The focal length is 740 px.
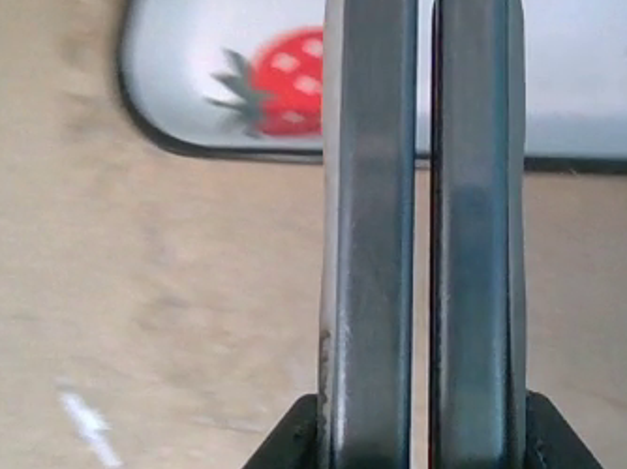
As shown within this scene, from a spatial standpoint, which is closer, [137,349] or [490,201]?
[490,201]

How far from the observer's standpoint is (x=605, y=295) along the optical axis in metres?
0.209

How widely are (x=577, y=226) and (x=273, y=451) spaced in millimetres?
162

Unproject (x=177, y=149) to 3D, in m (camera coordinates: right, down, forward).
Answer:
(-0.047, -0.031, 0.268)

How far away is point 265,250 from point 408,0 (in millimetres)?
172

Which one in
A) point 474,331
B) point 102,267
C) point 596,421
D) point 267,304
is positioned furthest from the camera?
point 102,267

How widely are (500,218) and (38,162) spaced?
24.5 cm

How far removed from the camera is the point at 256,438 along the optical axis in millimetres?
239

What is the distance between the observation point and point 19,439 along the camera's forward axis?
269 millimetres

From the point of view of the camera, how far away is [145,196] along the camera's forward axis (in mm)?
271

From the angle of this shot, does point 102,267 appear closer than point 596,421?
No

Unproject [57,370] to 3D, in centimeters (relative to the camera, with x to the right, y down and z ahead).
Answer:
(-8.7, 4.6, 27.0)

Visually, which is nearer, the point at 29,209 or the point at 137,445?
the point at 137,445

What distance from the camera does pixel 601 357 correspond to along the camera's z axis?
0.206m

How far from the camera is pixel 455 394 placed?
79mm

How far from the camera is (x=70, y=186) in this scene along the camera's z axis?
11.15 inches

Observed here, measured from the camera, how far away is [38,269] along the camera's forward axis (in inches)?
11.05

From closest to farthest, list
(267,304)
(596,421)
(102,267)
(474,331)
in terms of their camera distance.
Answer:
(474,331)
(596,421)
(267,304)
(102,267)

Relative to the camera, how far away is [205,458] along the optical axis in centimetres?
24.4

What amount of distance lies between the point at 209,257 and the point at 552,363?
11.8 centimetres

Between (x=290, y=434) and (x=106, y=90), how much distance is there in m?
0.231

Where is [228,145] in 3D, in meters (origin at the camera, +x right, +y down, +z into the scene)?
(-0.029, -0.031, 0.261)

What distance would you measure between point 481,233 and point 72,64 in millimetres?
251
